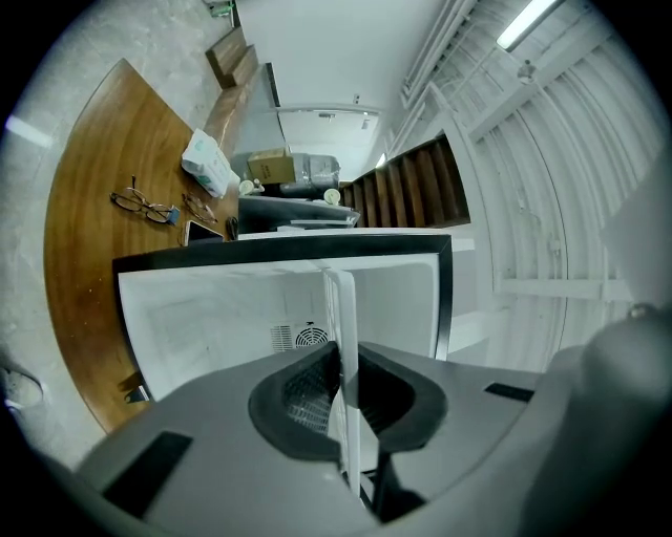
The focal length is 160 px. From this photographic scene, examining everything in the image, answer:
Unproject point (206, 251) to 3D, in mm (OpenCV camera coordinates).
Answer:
(-136, -16, 138)

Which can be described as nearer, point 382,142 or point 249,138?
point 249,138

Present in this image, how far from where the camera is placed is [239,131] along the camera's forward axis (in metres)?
1.206

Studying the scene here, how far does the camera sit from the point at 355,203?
3031mm

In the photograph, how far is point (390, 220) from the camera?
101.55 inches

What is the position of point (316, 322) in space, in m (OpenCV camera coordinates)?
(-0.047, 0.129, 0.354)

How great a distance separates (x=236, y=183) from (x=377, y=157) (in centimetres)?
451.3

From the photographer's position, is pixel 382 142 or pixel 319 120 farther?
pixel 382 142

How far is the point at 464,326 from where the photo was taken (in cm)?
110.6

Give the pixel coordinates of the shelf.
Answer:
[341, 314]

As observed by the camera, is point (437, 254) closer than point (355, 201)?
Yes

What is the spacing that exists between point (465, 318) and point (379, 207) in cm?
213.7

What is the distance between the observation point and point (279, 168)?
160.8 cm

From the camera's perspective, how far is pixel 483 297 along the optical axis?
129.3 centimetres

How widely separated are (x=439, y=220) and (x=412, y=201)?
50.9 cm

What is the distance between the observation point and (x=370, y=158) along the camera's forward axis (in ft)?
12.889

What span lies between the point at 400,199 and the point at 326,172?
4.071 ft

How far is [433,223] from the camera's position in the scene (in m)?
2.003
